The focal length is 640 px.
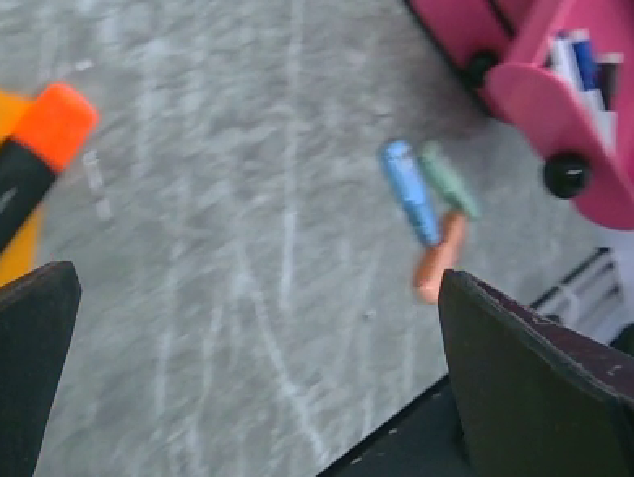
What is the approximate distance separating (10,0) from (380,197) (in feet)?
0.889

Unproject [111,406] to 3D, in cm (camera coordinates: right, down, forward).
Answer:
(-9.6, 7.8, 29.3)

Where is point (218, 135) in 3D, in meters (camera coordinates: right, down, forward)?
(-0.056, -0.058, 0.351)

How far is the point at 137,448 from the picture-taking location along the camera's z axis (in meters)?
0.301

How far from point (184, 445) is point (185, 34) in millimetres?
216

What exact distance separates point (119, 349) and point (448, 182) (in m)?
0.299

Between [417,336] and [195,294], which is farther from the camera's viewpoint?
[417,336]

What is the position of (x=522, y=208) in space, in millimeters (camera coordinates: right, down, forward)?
(197, -30, 622)

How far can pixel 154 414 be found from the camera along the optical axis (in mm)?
309

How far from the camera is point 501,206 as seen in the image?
59.1cm

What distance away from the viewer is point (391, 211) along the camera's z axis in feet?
1.522

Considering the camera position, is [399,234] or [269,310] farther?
[399,234]

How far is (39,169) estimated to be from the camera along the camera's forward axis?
0.256 metres

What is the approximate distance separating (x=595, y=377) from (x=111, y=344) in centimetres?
25.0

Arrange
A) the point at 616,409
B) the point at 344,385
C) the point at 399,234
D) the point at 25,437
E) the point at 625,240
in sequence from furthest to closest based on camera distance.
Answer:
the point at 625,240, the point at 399,234, the point at 344,385, the point at 25,437, the point at 616,409

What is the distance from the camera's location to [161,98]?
0.325 metres

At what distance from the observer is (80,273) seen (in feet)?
0.936

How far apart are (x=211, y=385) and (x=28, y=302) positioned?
22.6 centimetres

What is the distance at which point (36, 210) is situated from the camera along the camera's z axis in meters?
0.272

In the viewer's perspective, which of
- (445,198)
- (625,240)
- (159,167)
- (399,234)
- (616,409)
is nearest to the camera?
(616,409)

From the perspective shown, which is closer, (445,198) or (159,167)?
(159,167)

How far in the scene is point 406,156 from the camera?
0.462 metres

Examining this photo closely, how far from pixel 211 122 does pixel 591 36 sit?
275 mm
